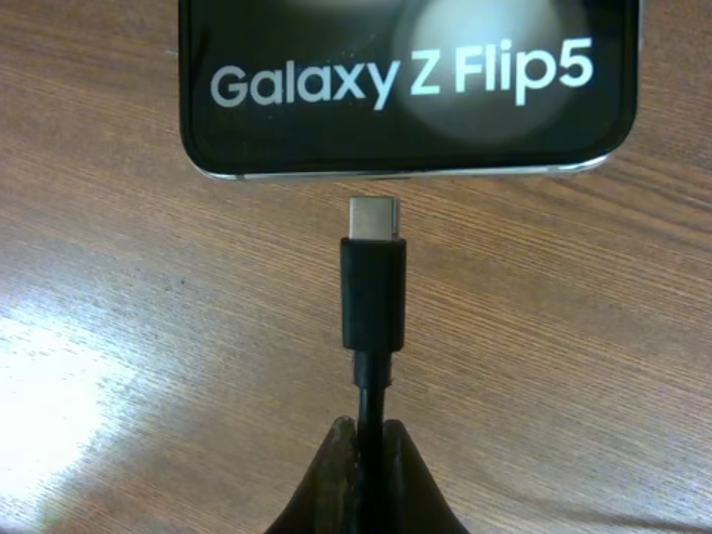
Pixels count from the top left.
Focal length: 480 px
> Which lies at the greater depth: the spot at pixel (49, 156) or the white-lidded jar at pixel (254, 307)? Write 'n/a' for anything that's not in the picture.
n/a
> How far is the phone at pixel (410, 74) from the spot at pixel (589, 470), in centimeters? Write 'n/a' for anything that's not in the picture.
approx. 25.0 cm
> Does the photo show a charger? Write 1 for yes and 0 for no.
1
> How far off is the spot at pixel (417, 333) from the spot at pixel (318, 113), in centimeters?
approx. 20.7 cm
